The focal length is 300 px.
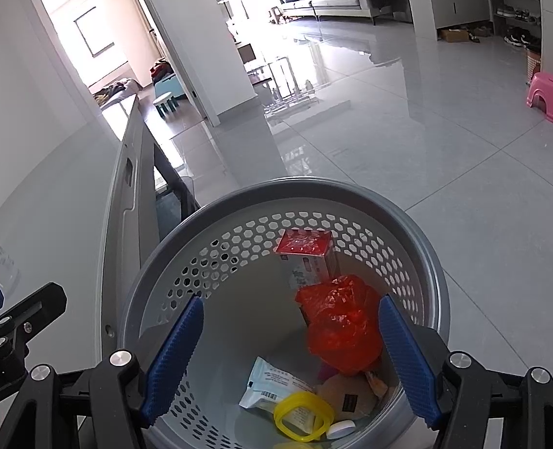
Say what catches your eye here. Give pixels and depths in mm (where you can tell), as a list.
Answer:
- pale blue wrapper [262,388]: 336 mm
- yellow ring [302,415]
- crumpled red plastic bag [339,324]: 261 mm
- tan pouch [347,396]: 317 mm
- round grey basket [415,233]: 197 mm

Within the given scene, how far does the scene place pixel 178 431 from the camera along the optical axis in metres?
0.17

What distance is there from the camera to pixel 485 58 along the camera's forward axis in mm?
1852

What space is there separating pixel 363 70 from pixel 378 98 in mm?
602

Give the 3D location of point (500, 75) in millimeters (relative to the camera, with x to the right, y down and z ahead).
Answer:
(1711, -1174, 1603)

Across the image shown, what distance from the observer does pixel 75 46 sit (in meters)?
4.00

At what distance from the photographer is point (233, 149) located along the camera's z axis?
6.287 ft

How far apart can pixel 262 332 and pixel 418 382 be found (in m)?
0.35

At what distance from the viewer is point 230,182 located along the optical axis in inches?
64.85

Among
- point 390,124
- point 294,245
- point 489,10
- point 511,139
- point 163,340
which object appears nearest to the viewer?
point 163,340

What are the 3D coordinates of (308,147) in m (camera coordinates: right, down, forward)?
(0.178, -0.428, 1.628)

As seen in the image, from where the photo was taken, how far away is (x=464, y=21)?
7.517 ft

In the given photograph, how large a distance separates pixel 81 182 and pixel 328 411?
560 mm

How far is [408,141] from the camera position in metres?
1.40

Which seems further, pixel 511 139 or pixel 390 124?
pixel 390 124

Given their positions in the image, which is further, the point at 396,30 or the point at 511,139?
the point at 396,30

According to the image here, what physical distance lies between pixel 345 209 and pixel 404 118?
1.57 m

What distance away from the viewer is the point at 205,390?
0.29 metres
